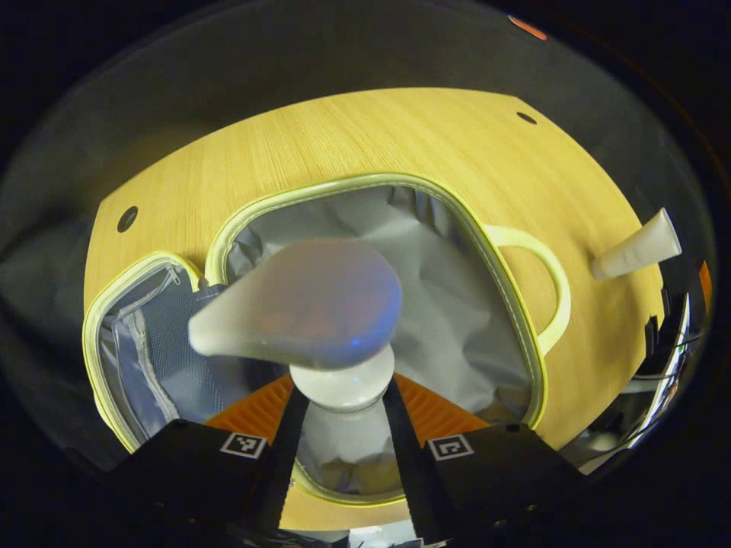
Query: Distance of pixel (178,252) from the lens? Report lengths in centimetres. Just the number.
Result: 26.1
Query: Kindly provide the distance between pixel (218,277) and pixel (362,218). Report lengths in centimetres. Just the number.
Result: 15.1
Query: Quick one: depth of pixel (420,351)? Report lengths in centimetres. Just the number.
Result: 20.4
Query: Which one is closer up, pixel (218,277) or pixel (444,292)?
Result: pixel (218,277)
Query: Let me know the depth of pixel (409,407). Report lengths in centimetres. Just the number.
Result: 10.2
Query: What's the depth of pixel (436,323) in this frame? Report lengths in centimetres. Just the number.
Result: 21.2
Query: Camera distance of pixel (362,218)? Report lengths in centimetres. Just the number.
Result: 23.8
